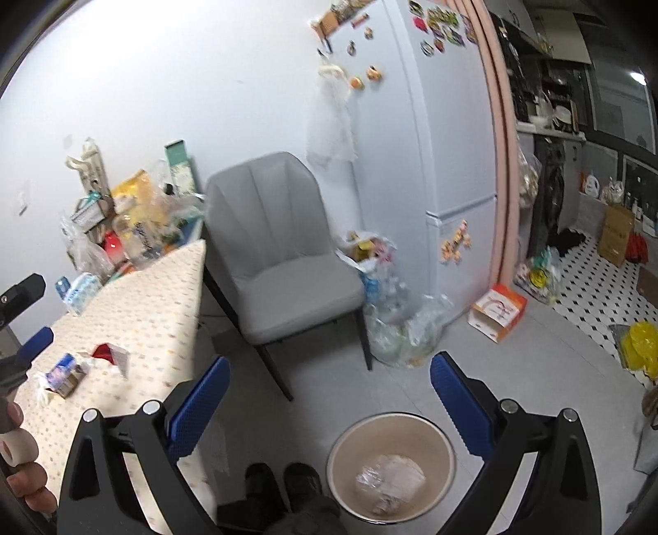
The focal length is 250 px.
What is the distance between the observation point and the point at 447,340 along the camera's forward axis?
3.477 ft

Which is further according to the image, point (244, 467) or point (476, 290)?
point (476, 290)

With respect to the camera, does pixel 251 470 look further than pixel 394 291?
No

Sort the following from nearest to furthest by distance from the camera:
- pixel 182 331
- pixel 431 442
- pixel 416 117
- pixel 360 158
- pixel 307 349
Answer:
pixel 182 331 → pixel 431 442 → pixel 416 117 → pixel 360 158 → pixel 307 349

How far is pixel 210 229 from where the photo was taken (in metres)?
0.887

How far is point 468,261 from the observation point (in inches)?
38.59

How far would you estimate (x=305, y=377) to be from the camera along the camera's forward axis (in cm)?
108.0

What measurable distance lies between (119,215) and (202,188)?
50.3 cm

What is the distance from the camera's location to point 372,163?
38.69 inches

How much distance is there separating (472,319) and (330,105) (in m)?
1.228

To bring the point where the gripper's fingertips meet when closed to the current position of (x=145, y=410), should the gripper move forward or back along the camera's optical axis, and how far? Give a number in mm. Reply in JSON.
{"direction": "back", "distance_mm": 70}

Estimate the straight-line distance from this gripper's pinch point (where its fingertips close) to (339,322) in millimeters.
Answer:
1205

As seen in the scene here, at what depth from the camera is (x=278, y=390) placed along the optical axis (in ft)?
3.436

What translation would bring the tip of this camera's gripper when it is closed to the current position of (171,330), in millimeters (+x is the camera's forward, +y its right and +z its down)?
(183, -230, 33)

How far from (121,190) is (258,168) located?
583 mm

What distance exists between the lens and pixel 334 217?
4.164ft

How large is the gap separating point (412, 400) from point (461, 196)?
80.3 cm

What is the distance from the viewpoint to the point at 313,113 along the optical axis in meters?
0.970

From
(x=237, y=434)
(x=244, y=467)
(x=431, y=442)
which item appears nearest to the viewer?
(x=431, y=442)

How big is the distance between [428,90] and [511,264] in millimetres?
908

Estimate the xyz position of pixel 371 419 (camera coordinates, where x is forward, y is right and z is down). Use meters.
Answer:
(0.461, 0.087, 0.282)

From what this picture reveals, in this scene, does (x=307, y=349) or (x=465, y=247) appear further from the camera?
(x=307, y=349)

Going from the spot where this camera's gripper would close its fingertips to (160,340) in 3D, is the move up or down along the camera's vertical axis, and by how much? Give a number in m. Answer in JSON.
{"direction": "down", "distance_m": 0.046}

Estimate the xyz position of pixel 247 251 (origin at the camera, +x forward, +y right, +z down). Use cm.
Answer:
(100.0, -33.5, -12.6)

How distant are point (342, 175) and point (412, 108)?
57.3 cm

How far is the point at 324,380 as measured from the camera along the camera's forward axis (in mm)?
1047

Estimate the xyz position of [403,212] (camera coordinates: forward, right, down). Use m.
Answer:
(0.962, 0.300, -0.281)
